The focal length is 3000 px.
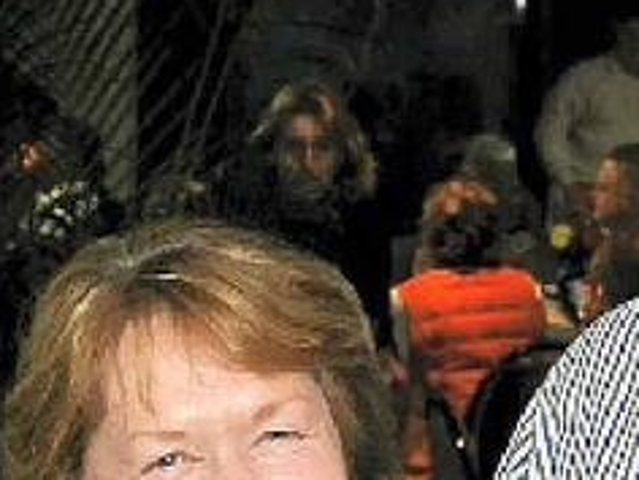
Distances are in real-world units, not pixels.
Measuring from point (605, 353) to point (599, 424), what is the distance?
88 millimetres

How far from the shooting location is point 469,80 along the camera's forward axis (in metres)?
19.4

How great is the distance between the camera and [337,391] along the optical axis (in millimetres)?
2769

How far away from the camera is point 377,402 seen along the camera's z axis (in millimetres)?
2830

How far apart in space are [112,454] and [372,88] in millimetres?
15361

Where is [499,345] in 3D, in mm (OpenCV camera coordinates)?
(492, 289, 8240)

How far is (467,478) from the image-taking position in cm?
727

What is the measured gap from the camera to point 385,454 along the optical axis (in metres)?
2.83

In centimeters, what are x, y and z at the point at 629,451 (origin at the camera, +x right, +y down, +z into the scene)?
(31, 21, 299)

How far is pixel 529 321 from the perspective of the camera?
8.32m

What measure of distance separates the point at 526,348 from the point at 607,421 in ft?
14.6

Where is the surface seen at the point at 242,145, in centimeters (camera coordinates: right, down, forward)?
(-14, -17, 546)

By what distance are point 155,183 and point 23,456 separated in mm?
2528

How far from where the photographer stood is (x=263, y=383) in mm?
2704

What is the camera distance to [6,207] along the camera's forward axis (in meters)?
5.35

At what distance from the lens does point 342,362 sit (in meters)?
2.77

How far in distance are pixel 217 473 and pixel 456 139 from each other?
1601 centimetres
